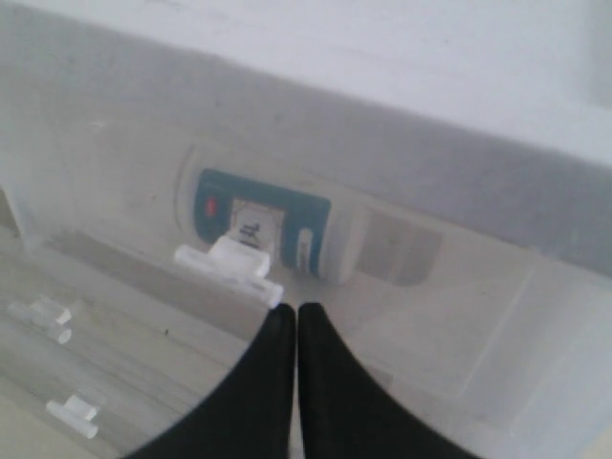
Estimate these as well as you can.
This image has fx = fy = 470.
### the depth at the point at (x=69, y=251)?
Looks like 17 cm.

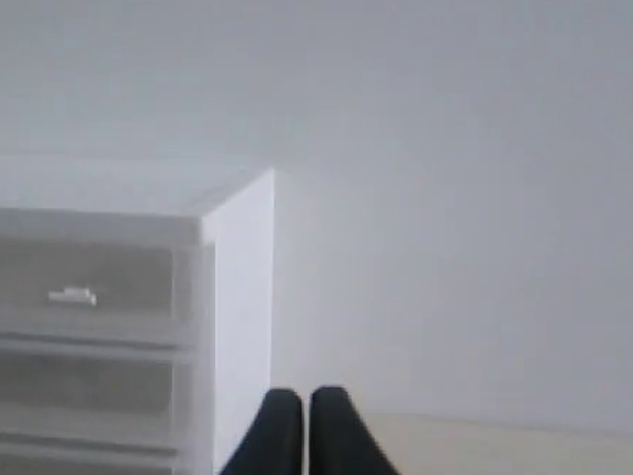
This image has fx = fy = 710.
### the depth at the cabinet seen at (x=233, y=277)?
Looks like 51 cm.

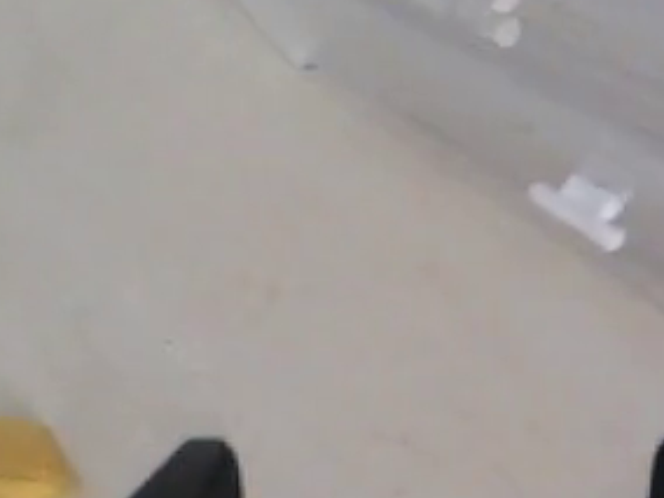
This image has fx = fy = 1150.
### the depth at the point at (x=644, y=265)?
Looks like 29 cm.

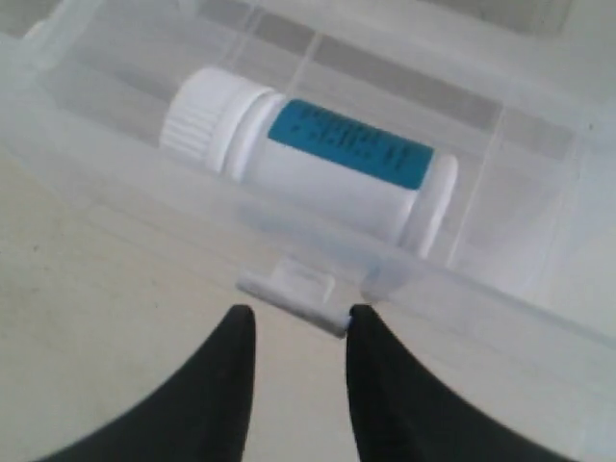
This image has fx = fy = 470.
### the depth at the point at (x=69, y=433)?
Looks like 26 cm.

